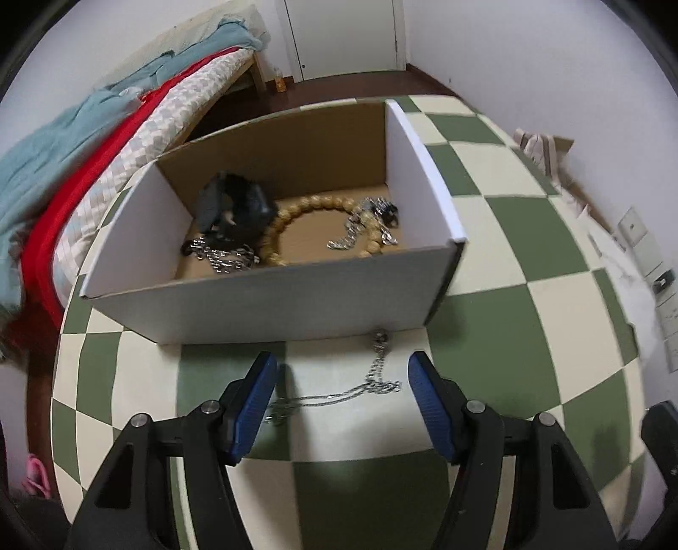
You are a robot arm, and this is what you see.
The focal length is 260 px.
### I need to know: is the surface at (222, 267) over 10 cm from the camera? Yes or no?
Yes

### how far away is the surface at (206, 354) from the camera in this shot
About 14.1 cm

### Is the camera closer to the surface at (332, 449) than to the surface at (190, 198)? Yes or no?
Yes

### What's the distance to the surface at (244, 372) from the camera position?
About 13.3 cm

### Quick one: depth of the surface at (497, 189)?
About 18.0 cm

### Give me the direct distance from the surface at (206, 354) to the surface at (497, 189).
About 25.1 cm

